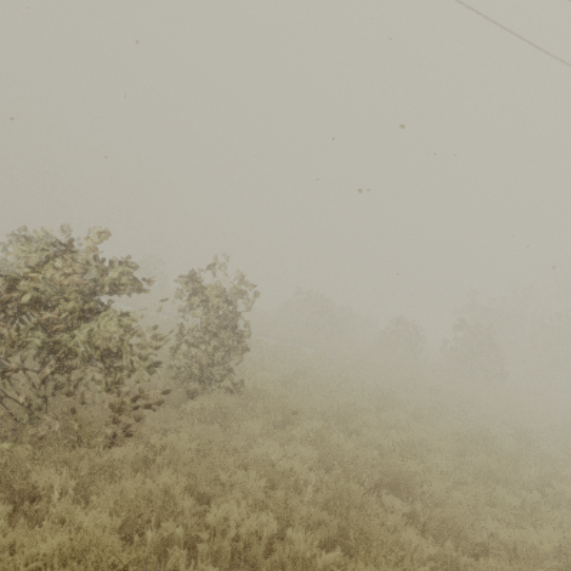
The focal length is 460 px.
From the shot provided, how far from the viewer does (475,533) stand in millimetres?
6124

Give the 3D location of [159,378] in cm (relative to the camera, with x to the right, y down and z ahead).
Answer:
(-260, 202, 991)

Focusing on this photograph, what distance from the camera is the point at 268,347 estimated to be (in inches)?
731

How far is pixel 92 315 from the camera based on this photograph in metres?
6.42

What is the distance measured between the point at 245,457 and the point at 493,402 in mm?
14780

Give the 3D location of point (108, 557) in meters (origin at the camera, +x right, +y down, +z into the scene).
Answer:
(-1.39, 2.18, 3.69)

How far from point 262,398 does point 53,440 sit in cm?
474

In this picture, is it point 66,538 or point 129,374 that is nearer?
point 66,538

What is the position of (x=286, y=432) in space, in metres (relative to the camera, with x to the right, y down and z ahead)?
(0.06, 2.69, 8.11)

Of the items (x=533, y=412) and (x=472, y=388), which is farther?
(x=472, y=388)

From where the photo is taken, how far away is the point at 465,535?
590cm

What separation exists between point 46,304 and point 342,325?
93.3 ft

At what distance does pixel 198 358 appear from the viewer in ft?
32.0

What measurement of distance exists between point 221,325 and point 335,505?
4657mm

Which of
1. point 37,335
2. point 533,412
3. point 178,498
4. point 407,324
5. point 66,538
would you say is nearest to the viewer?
point 66,538

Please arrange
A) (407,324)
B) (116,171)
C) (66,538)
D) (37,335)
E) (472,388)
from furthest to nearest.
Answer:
1. (116,171)
2. (407,324)
3. (472,388)
4. (37,335)
5. (66,538)

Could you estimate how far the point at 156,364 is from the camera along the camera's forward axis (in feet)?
24.5

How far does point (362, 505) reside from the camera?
6.05 meters

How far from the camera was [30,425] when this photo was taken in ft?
20.7

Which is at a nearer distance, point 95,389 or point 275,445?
point 275,445
